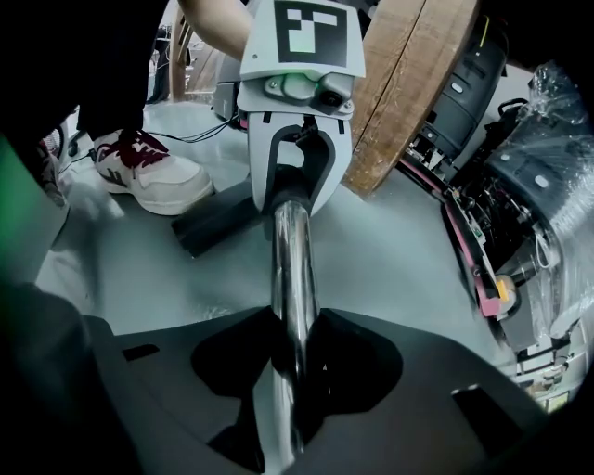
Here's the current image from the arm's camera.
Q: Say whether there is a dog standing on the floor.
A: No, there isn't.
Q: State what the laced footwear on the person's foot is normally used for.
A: It is worn to protect and cushion the foot while walking.
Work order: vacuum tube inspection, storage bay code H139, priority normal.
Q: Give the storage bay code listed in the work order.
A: H139
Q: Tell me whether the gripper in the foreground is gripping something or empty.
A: Gripping something
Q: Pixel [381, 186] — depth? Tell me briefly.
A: Depth: 38.6 centimeters.
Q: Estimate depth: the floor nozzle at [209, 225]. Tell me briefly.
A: Close to 13.7 centimeters.
